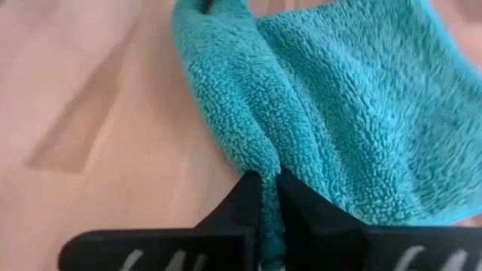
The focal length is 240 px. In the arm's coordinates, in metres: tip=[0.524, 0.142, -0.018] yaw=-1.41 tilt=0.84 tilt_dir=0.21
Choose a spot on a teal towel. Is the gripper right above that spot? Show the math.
Teal towel: pixel (259, 153)
Spot straight below the gripper: (267, 177)
Error right in the picture ~ -0.003 m
Error up in the picture ~ 0.006 m
Picture right, in the arm's axes = (cos(yaw), sin(yaw)) = (cos(-1.41), sin(-1.41)) = (0.160, -0.987)
Picture up, in the arm's axes = (-sin(yaw), cos(yaw)) = (0.987, 0.160)
Move = error right * picture right + error up * picture up = -0.003 * (0.160, -0.987) + 0.006 * (0.987, 0.160) = (0.005, 0.004) m
Goal = tip + move = (0.524, 0.142) + (0.005, 0.004) = (0.529, 0.146) m
Distance to move = sqrt(0.005**2 + 0.004**2) = 0.006 m
Lined up (within 0.02 m)? 0.006 < 0.02, so yes
